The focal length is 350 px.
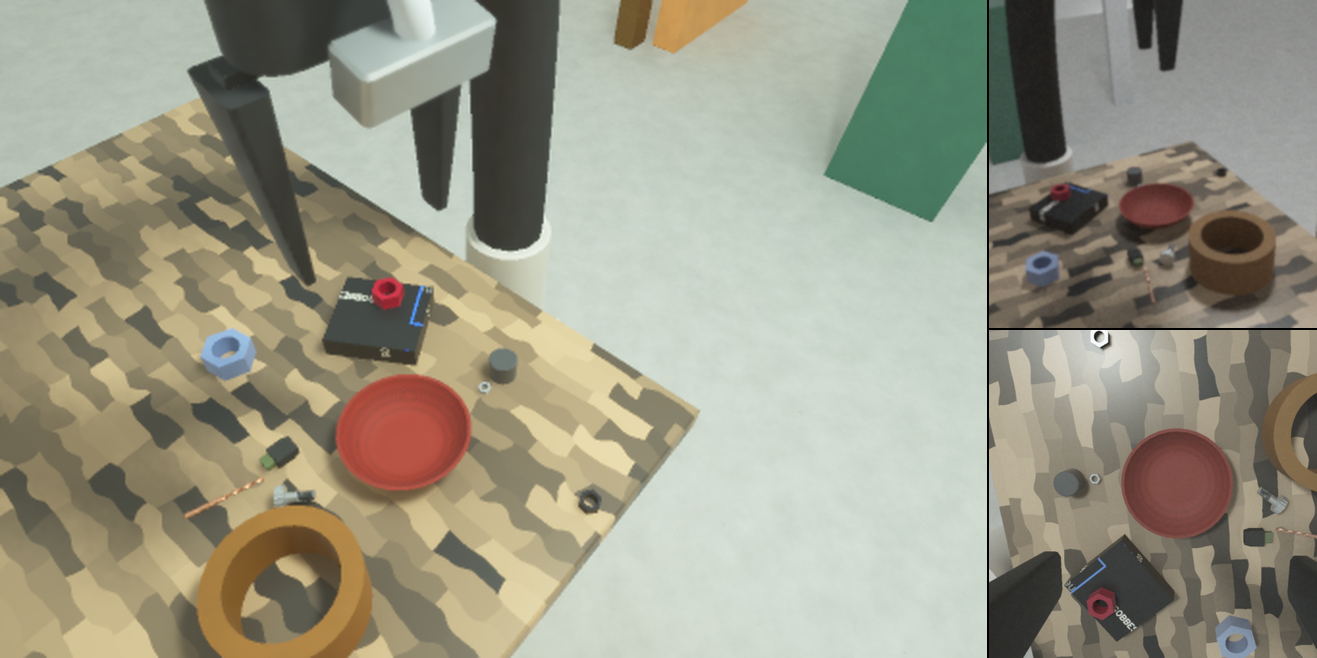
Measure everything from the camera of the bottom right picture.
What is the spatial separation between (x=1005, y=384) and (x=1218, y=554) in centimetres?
27.9

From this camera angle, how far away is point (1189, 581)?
1.239 ft

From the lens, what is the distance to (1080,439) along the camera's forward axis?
357 mm

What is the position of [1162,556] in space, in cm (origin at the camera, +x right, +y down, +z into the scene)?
(1.0, 6.7, 37.5)

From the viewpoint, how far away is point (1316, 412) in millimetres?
327

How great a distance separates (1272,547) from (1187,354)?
214 millimetres

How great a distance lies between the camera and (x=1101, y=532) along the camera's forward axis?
0.376m

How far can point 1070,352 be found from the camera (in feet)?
1.114

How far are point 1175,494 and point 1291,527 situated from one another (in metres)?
0.127

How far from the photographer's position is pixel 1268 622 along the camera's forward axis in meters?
0.379

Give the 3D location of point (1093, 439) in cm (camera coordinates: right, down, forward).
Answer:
(-6.1, -5.5, 35.5)

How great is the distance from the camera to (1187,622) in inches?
15.30

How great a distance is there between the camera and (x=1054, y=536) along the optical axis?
38.2cm

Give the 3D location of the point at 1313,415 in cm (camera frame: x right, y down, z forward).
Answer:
(15.7, -7.7, 32.8)

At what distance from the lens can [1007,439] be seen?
0.364m

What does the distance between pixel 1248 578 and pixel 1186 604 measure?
2.98 inches
